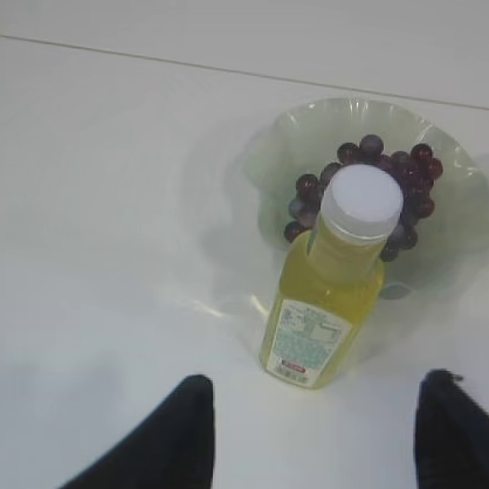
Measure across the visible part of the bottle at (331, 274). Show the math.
Actual span ≈ 5.9 cm
Edges: (285, 259), (379, 290)
Apparent span = sqrt((379 - 285)^2 + (290 - 259)^2) = 99 px
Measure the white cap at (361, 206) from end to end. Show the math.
Actual span ≈ 4.1 cm
Edges: (345, 239), (380, 169)
Apparent span = sqrt((380 - 345)^2 + (239 - 169)^2) = 78 px
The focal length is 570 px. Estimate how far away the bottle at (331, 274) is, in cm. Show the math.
Distance from the camera = focal length * actual span / apparent span = 570 * 5.9 / 99 = 34.0 cm
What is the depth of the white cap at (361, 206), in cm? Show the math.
Distance from the camera = focal length * actual span / apparent span = 570 * 4.1 / 78 = 30.0 cm
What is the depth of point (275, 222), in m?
0.465
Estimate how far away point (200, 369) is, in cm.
43.9
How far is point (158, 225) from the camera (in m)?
0.503
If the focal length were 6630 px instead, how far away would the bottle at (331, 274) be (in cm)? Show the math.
Distance from the camera = focal length * actual span / apparent span = 6630 * 5.9 / 99 = 395.1 cm
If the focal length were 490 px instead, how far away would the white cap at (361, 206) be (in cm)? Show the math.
Distance from the camera = focal length * actual span / apparent span = 490 * 4.1 / 78 = 25.8 cm
